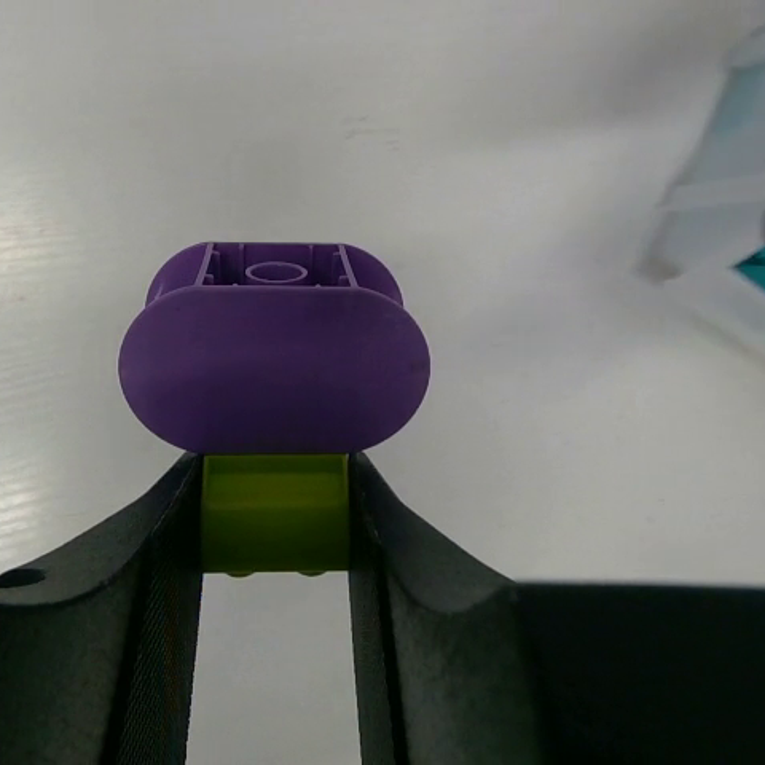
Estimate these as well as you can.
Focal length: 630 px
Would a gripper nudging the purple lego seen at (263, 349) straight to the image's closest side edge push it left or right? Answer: left
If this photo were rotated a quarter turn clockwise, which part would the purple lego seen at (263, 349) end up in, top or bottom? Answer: top
